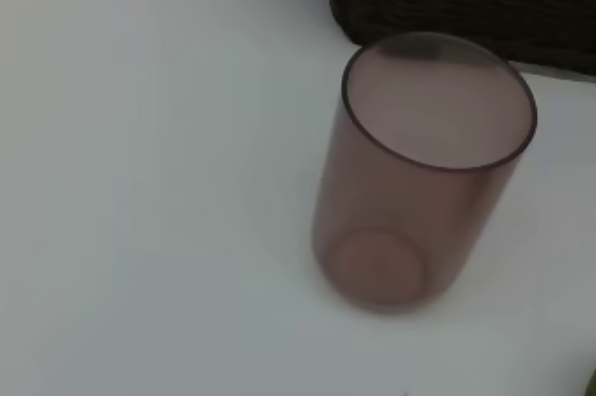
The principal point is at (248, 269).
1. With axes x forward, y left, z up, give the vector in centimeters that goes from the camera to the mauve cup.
(40.6, -7.0, 5.5)
